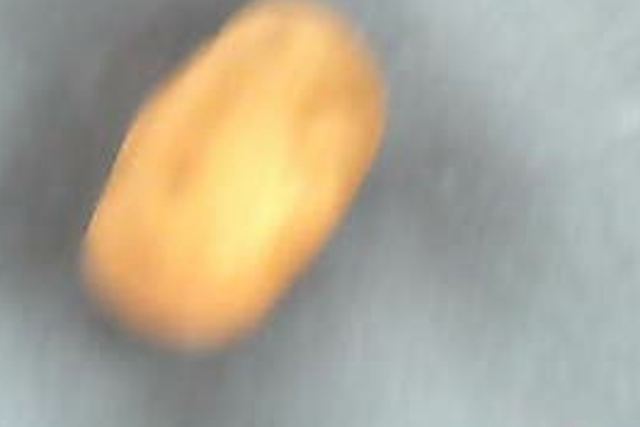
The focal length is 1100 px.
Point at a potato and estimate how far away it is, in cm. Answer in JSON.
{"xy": [241, 168], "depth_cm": 27.6}
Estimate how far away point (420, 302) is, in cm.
31.4
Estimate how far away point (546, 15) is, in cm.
33.9
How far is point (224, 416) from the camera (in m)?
0.31
